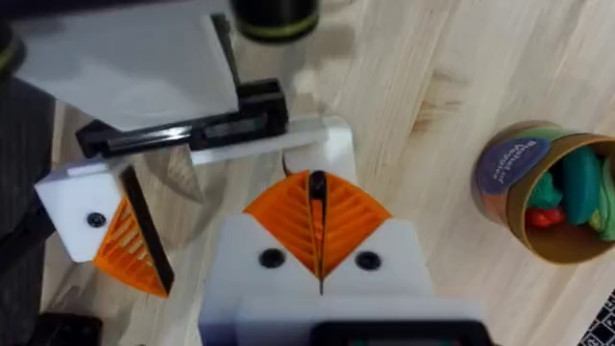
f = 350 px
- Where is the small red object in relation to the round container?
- inside the container
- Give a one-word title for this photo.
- Gripper
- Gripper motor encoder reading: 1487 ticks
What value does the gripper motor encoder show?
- The gripper motor encoder shows 1487 ticks.
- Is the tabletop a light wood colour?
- Yes, the tabletop is a light wood colour.
- Determine whether the brown-orange round bucket located at x=552, y=192 is positioned farther from the camera than the point located at x=331, y=139.
- yep
